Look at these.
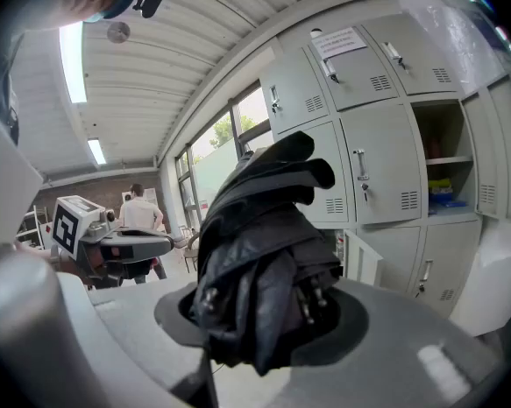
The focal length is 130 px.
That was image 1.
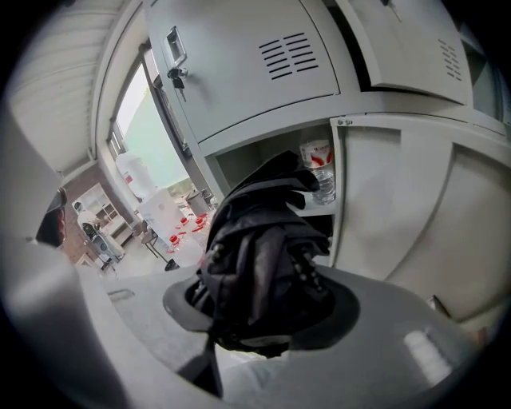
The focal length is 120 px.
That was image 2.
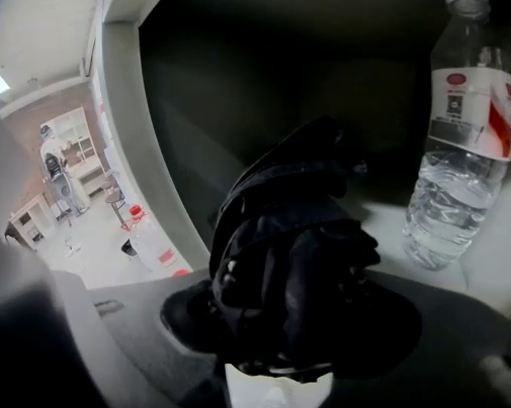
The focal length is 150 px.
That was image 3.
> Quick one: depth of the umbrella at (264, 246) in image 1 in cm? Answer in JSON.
{"answer_cm": 8}
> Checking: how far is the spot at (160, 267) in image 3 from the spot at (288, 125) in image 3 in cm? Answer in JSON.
{"answer_cm": 105}
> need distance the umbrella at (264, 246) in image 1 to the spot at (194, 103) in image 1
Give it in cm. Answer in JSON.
{"answer_cm": 255}
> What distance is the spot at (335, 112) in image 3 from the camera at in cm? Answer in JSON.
{"answer_cm": 31}
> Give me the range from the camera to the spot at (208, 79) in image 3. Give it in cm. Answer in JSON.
{"answer_cm": 14}
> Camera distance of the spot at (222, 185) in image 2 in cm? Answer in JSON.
{"answer_cm": 27}
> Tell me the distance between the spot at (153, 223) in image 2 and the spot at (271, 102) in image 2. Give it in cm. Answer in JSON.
{"answer_cm": 144}
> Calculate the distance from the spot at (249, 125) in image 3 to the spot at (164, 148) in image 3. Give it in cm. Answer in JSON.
{"answer_cm": 13}
